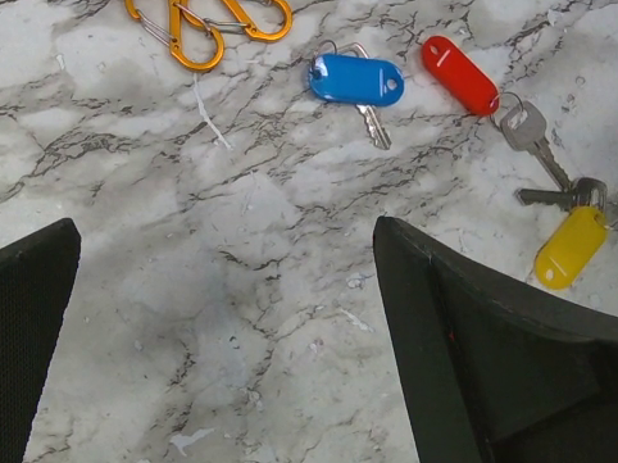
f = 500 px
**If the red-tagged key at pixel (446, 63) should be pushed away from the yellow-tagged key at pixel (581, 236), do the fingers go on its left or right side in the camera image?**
right

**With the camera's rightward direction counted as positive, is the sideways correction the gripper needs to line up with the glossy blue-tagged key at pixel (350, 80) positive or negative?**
positive

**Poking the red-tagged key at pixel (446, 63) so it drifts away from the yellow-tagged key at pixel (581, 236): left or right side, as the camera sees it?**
right

